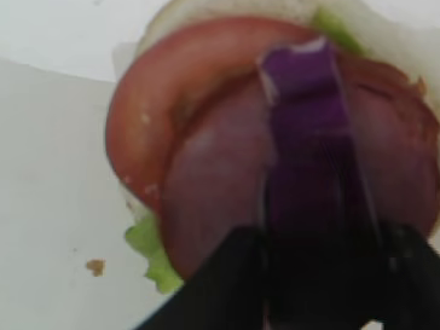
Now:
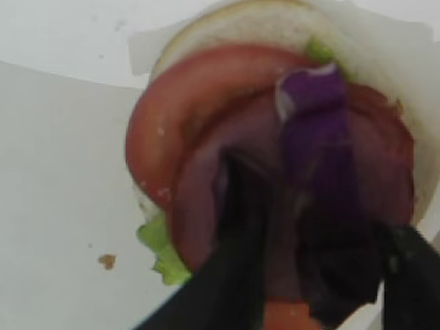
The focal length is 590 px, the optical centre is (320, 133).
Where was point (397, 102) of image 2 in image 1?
[419, 81]
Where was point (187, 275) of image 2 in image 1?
[181, 283]
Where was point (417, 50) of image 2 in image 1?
out of view
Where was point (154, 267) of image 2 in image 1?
[146, 274]
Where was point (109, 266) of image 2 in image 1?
[97, 272]
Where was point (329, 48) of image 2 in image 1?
[339, 20]
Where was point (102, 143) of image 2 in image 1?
[84, 135]
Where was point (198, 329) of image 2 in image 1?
on the gripper
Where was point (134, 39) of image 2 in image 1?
[117, 15]
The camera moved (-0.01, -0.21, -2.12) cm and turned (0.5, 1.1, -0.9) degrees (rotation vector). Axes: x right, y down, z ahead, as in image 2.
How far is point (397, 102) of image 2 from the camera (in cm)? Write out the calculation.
Match in image 1: (419, 81)
Lens distortion: small
Corrected for the turn = (419, 81) rotated by (-0.5, -1.1, 0.9) degrees = (408, 88)
Shift in y = 88 - 102 = -14 px
Pixels from centre = 88 - 133 = -45 px
Depth = (focal length × move down - pixels from centre × move ahead) / shift = (590 × (-0.21) - (-45) × (-2.12)) / (-14) = (-123.9 - 95.4) / (-14) = -219.3 / (-14) = 15.7 cm
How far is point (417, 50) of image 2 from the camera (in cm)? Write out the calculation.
Match in image 1: out of view, so can't triangulate
Depth ≈ 17.6 cm
